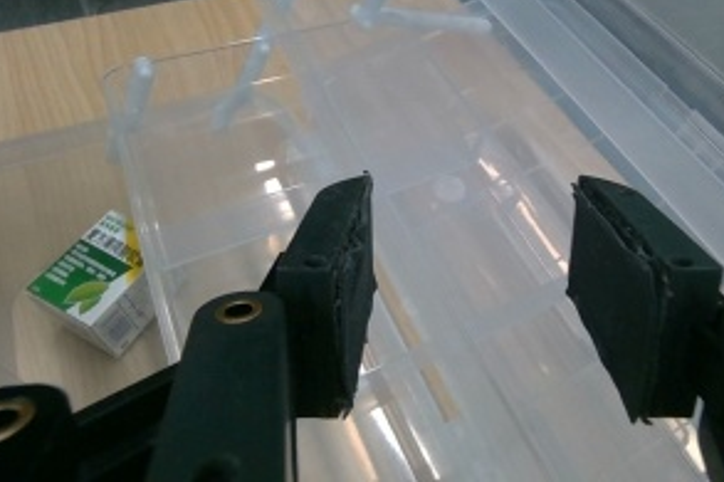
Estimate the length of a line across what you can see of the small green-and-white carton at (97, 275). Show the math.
Actual size ≈ 6.0 cm
Edge pixels: (69, 247), (146, 324)
Apparent size = √((146 − 69)² + (324 − 247)²) = 109 px
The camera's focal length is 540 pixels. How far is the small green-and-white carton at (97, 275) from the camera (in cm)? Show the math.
Depth = focal length × actual size ÷ apparent size = 540 × 6.0 ÷ 109 = 29.7 cm
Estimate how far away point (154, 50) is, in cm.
46.9
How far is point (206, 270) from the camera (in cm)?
34.8
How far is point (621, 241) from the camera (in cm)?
8.5
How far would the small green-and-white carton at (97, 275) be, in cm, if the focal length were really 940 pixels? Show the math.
Depth = focal length × actual size ÷ apparent size = 940 × 6.0 ÷ 109 = 51.7 cm
